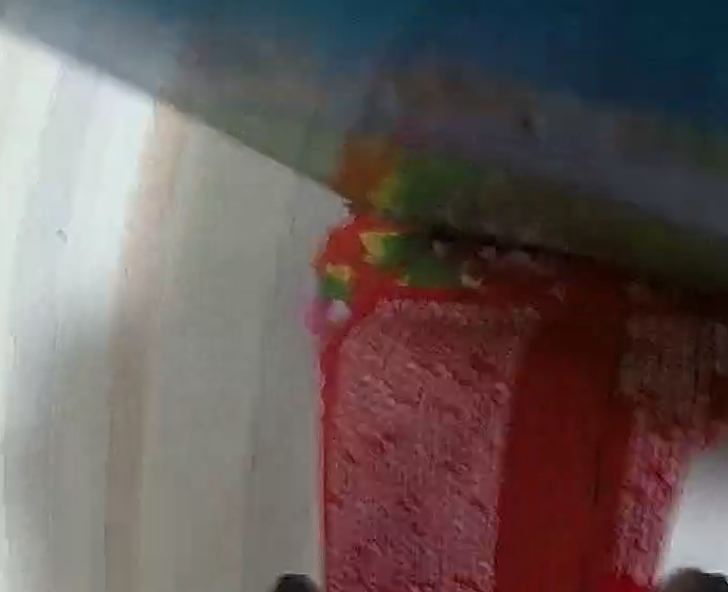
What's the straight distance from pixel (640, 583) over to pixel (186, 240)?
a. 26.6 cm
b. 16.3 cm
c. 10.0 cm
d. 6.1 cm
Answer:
c.
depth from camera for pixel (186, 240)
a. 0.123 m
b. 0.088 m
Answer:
a.
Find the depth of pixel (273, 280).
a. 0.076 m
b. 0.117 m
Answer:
b.
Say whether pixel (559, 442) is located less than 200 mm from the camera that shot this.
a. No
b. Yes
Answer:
b.
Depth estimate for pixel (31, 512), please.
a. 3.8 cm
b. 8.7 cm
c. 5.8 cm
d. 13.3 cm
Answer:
d.
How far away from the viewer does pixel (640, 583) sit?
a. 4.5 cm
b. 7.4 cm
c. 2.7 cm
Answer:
b.
